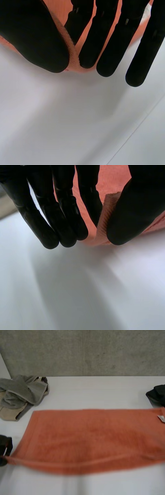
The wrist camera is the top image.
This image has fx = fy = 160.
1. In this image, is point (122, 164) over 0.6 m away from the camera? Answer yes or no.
No
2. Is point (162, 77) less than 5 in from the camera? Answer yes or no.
No
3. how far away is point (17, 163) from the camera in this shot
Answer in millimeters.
Approx. 204 mm
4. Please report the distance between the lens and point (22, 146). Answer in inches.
Approx. 8.2 in
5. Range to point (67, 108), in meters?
Approx. 0.222 m
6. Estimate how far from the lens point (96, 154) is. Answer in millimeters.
Approx. 224 mm
